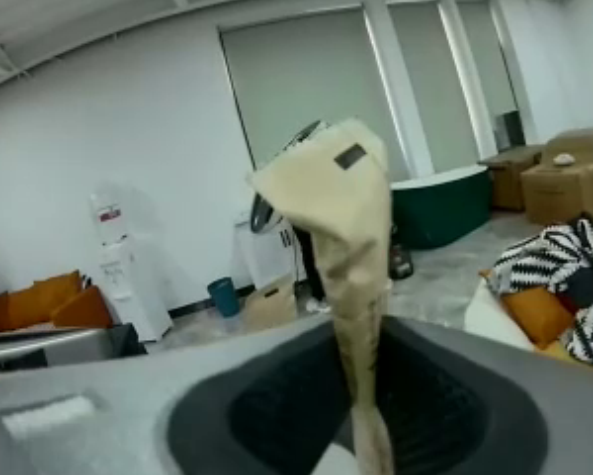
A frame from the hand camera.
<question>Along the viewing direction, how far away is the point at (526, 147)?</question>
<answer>2.55 m.</answer>
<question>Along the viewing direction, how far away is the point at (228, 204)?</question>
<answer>2.82 m.</answer>
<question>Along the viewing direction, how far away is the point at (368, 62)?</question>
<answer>2.74 m.</answer>
